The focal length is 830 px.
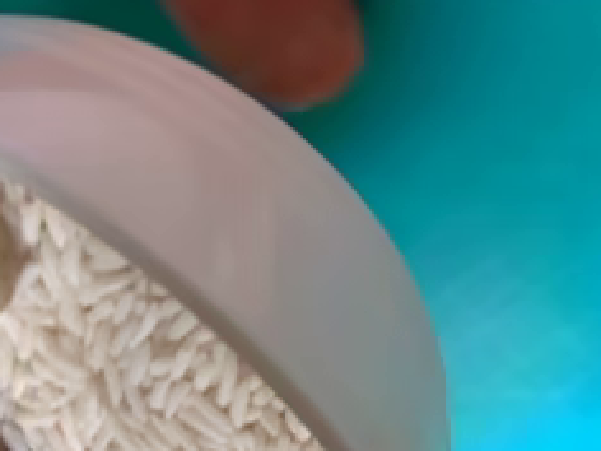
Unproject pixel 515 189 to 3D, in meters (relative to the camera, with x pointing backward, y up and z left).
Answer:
(-0.170, 0.008, -0.045)

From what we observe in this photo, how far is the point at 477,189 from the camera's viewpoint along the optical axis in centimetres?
17.2

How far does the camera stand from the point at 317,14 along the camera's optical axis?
0.144 metres

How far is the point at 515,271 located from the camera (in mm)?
178

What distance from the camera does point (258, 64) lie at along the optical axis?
0.146 metres

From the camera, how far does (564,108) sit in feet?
0.525

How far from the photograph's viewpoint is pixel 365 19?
162 mm

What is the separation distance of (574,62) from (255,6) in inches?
2.44

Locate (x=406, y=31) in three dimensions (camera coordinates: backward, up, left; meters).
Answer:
(-0.161, 0.038, -0.021)

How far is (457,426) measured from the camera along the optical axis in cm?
20.1

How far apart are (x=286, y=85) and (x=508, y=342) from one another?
0.082 metres

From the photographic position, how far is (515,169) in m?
0.168

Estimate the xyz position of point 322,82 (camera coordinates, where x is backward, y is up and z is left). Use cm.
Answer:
(-14.8, 2.5, -0.4)

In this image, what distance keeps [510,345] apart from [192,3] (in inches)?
4.03

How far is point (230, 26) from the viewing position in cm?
14.3
